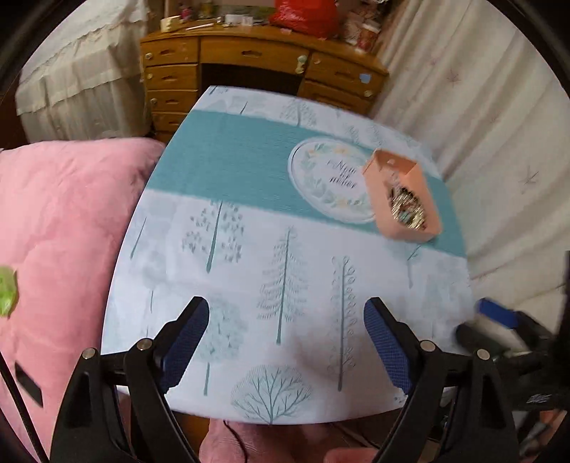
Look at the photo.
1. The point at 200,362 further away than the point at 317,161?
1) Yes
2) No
2)
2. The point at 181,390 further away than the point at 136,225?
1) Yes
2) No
2)
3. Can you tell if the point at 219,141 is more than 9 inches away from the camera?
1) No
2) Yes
2)
